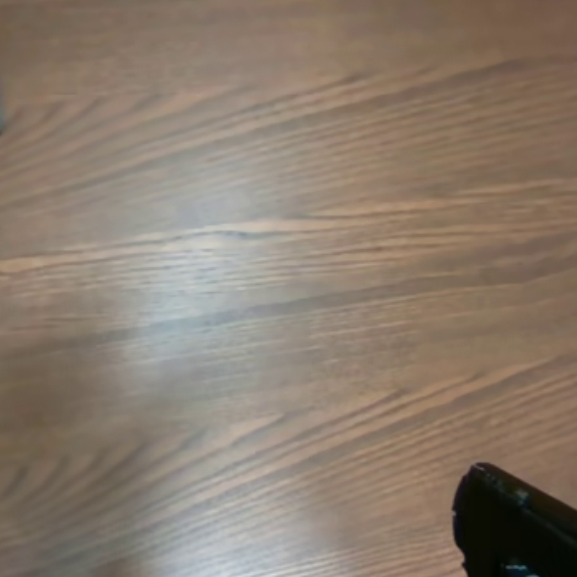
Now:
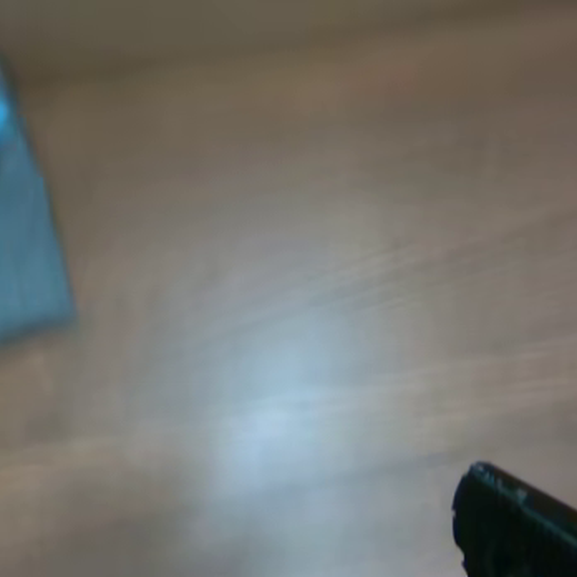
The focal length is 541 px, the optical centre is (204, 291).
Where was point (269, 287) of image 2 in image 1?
[216, 109]
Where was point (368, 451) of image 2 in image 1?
[303, 283]
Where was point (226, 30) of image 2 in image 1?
out of view
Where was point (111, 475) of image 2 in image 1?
[41, 295]
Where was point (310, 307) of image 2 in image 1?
[258, 135]
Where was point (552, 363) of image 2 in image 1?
[486, 210]
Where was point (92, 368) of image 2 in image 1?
[18, 184]
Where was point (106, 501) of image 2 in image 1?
[36, 321]
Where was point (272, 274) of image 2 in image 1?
[221, 95]
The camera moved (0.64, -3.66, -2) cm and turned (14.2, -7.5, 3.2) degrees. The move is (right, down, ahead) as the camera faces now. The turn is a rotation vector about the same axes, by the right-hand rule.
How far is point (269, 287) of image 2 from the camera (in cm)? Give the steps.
Same point in image 1: (216, 109)
Lens distortion: small
With the camera's turn undone = (216, 109) rotated by (-14.2, 7.5, -3.2) degrees = (279, 246)
Disparity in y = 246 - 287 = -41 px
Pixels from centre = 246 - 291 = -45 px
Depth = (focal length · move down - pixels from centre · move ahead) / disparity = (541 · (-3.66) - (-45) · (-2)) / (-41) = (-1980.06 - 90) / (-41) = -2070.06 / (-41) = 50.5 cm
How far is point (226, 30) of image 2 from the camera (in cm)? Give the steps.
Same point in image 1: out of view, so can't triangulate
Estimated depth ≈ 55.5 cm
